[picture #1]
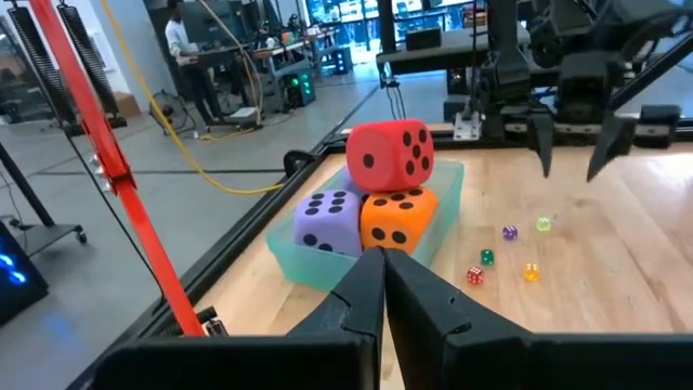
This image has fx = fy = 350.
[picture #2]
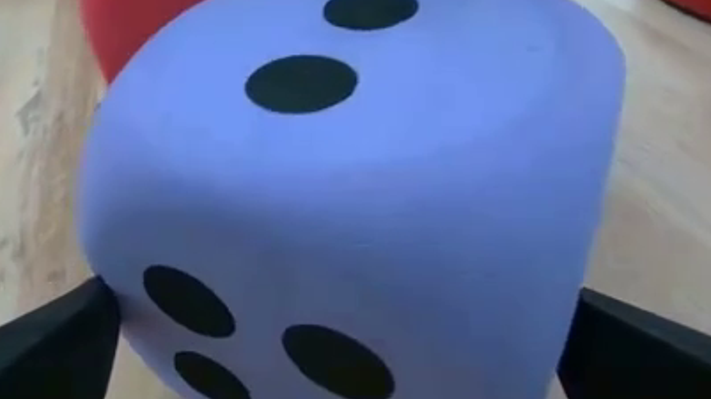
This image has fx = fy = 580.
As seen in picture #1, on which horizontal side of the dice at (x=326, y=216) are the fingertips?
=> right
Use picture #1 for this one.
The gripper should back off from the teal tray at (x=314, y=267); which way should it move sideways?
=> right
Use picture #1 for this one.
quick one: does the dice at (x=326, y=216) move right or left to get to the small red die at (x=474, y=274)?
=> right
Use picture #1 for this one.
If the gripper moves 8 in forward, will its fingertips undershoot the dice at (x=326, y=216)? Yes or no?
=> Yes
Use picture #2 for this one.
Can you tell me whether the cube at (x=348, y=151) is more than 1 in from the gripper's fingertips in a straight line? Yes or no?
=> Yes
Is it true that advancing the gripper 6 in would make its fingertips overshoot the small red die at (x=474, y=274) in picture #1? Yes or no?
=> No
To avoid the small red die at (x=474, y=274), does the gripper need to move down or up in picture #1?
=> up
